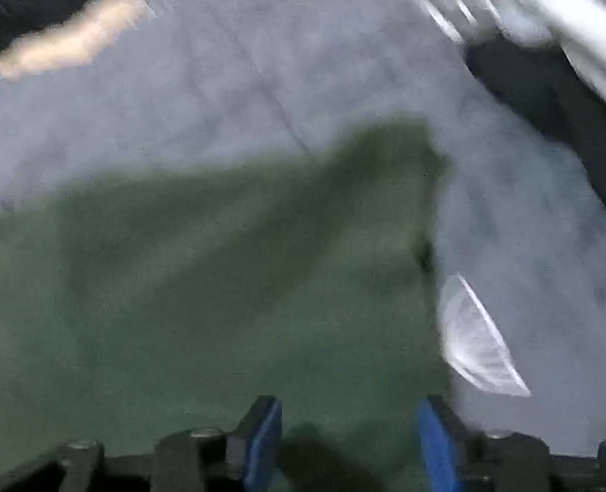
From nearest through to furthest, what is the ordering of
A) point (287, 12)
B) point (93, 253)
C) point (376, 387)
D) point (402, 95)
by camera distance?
point (376, 387)
point (93, 253)
point (402, 95)
point (287, 12)

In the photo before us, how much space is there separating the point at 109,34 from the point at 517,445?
0.62 meters

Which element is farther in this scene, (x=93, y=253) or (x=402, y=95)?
(x=402, y=95)

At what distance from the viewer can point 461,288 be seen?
0.677 feet

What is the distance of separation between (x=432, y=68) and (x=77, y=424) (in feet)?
0.91

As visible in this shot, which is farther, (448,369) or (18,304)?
(18,304)

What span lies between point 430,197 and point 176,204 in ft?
0.38

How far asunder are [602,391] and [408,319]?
0.07m

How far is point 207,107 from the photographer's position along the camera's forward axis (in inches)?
14.29

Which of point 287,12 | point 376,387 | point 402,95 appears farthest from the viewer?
point 287,12

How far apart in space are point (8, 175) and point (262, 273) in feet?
0.91

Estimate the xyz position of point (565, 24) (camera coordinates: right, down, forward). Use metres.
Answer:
(0.099, -0.087, 0.187)

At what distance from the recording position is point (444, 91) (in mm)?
308

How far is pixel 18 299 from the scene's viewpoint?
0.809 feet

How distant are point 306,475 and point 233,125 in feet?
0.76

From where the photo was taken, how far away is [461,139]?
273 millimetres

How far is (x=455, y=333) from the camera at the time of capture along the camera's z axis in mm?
192

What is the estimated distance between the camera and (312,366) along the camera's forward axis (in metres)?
0.19

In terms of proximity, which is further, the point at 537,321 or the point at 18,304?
the point at 18,304

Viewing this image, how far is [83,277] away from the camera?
0.24 m

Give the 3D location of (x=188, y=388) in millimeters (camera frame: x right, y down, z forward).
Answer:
(-43, 52, 201)

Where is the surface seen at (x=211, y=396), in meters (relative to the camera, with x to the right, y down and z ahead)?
(-0.033, 0.054, 0.194)

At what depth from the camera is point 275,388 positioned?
186 millimetres
